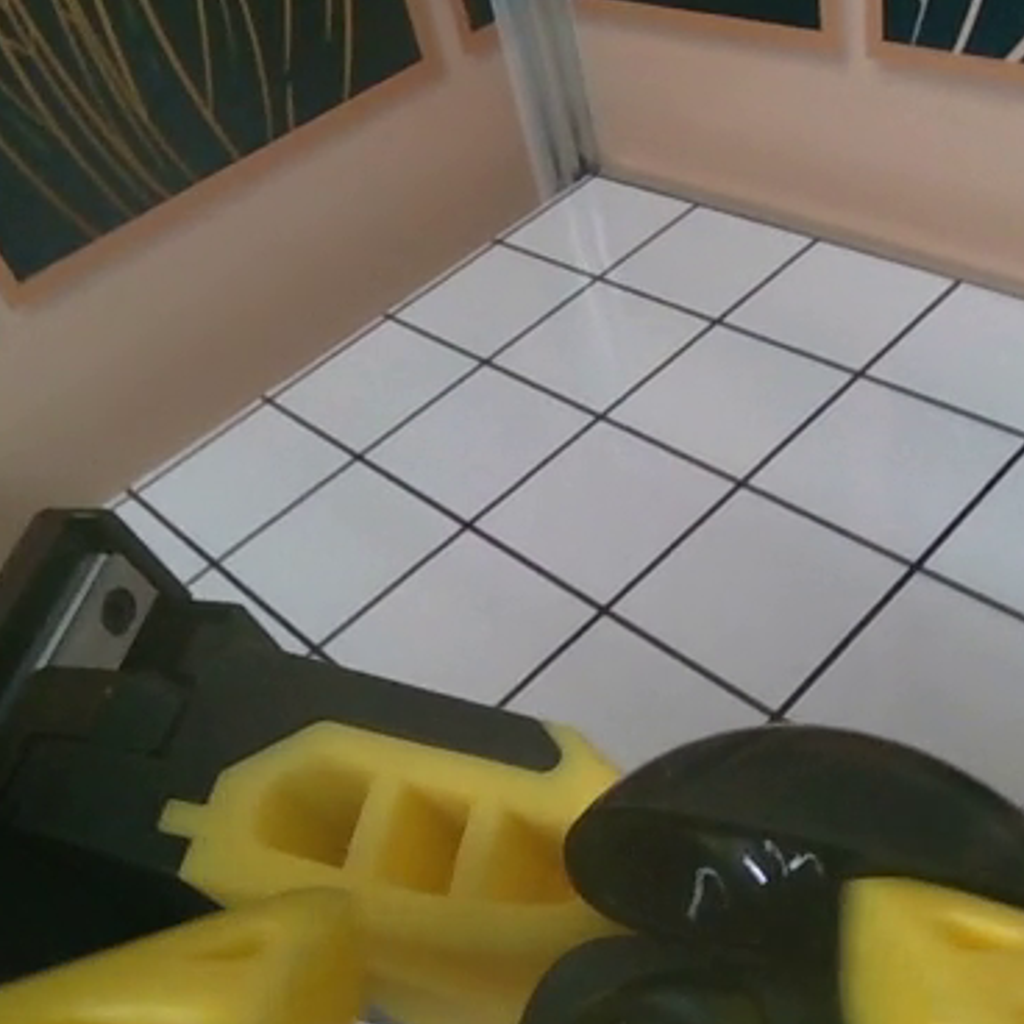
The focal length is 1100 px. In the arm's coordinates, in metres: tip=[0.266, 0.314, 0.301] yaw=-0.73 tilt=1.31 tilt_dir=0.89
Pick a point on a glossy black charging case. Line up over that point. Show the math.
Glossy black charging case: at (808, 847)
Where the gripper would land: (616, 970)
Offset right in the picture ≈ 0.018 m
Offset up in the picture ≈ 0.004 m
Picture right, in the arm's axes = (cos(yaw), sin(yaw)) = (cos(-0.73), sin(-0.73)) = (0.745, -0.667)
Picture up, in the arm's axes = (-sin(yaw), cos(yaw)) = (0.667, 0.745)
Move = offset right · picture right + offset up · picture up = 0.018 · (0.745, -0.667) + 0.004 · (0.667, 0.745) = (0.016, -0.009) m
New position = tip + move = (0.266, 0.314) + (0.016, -0.009) = (0.282, 0.305) m
Distance to move = √(0.016² + (-0.009)²) = 0.018 m
Lined up before the move (within 0.02 m)? 0.018 < 0.02, so yes
